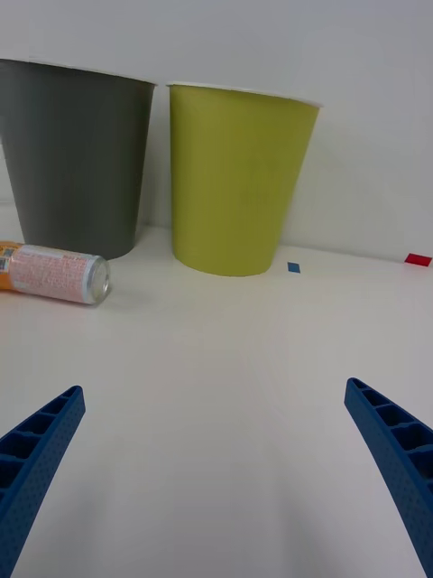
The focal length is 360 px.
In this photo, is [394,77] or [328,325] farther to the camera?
[394,77]

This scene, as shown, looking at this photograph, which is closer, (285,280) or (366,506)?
(366,506)

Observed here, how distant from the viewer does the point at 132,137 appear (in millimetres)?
441

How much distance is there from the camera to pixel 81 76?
0.364m

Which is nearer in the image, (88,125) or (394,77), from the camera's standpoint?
(88,125)

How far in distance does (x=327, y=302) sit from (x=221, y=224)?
0.174 metres

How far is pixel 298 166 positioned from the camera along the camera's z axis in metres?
0.460

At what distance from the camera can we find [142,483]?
0.703 feet

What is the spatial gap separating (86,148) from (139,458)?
1.119 feet

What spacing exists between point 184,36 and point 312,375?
0.499 m

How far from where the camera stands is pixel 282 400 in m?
0.294

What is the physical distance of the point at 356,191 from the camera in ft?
1.954

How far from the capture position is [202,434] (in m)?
0.253

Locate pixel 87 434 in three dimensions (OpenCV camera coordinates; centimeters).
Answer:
(-8.8, 9.9, 24.1)

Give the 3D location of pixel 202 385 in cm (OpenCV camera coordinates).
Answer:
(-1.1, 8.0, 29.8)

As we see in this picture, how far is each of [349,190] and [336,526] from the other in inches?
20.50

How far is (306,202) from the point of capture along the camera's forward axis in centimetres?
61.6

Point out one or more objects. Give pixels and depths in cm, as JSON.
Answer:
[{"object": "gray bin", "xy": [76, 163], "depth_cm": 41.4}]
